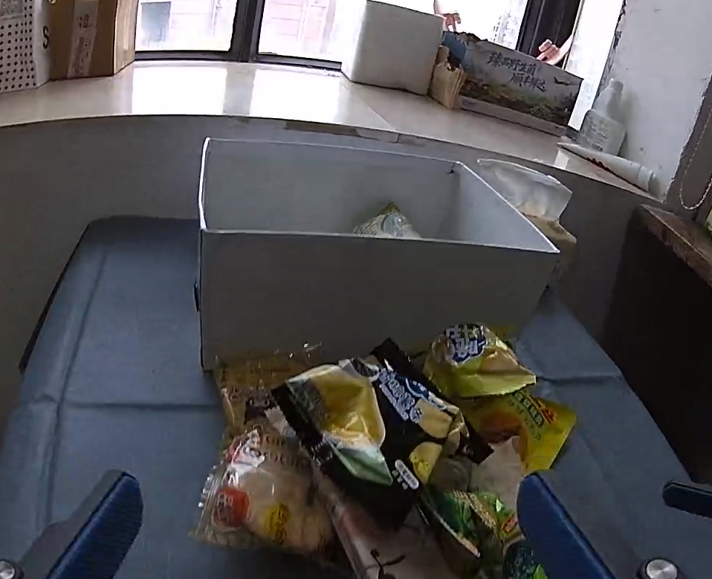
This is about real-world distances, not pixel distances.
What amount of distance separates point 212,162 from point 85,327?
206 millimetres

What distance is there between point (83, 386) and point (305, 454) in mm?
185

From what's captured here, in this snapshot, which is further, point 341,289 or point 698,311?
point 698,311

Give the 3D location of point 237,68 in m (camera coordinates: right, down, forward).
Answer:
(-0.227, -0.445, 0.814)

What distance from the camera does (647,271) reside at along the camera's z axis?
2.617ft

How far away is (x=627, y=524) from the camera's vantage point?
28.0 cm

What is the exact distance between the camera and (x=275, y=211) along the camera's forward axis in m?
0.486

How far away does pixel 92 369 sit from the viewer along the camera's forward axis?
0.305 m

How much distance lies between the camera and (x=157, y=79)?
64.6 centimetres

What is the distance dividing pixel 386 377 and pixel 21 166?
1.625 ft

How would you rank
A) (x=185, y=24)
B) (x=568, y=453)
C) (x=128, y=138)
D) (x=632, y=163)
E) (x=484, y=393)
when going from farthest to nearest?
(x=185, y=24), (x=632, y=163), (x=128, y=138), (x=568, y=453), (x=484, y=393)

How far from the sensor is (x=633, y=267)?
2.557 ft

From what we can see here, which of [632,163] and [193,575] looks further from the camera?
[632,163]

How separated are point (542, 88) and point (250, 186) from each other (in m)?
0.719

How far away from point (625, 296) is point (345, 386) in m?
0.808

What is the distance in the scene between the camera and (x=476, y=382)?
30.3 centimetres

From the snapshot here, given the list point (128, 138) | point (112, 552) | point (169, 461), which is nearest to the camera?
point (112, 552)

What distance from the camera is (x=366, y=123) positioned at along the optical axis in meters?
0.554

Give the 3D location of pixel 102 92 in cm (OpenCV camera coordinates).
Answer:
(-35.6, -29.5, 54.1)

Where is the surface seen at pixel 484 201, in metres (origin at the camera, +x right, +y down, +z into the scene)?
(0.136, -0.095, 0.468)

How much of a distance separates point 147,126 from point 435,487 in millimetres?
466

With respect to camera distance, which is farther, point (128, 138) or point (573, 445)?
point (128, 138)

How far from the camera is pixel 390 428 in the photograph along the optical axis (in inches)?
9.13
